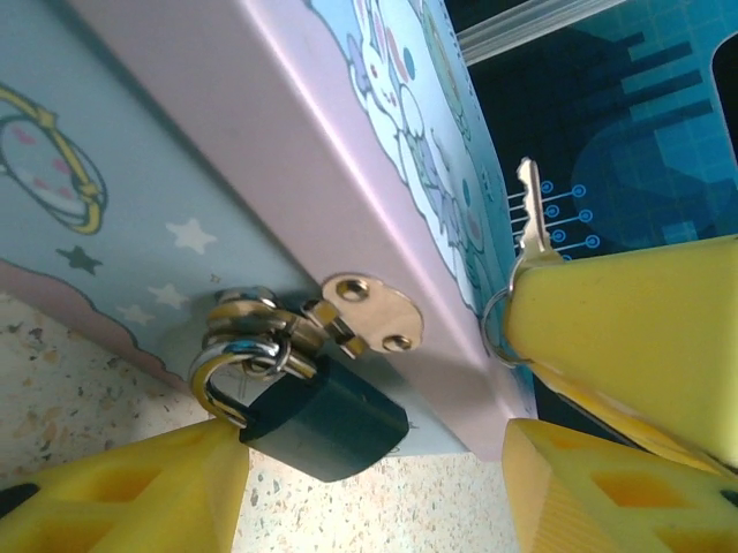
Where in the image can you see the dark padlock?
<323, 417>

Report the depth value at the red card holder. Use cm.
no red card holder visible

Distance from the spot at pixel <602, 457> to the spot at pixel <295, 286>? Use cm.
5.6

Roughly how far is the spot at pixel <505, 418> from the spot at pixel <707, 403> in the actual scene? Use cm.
3.8

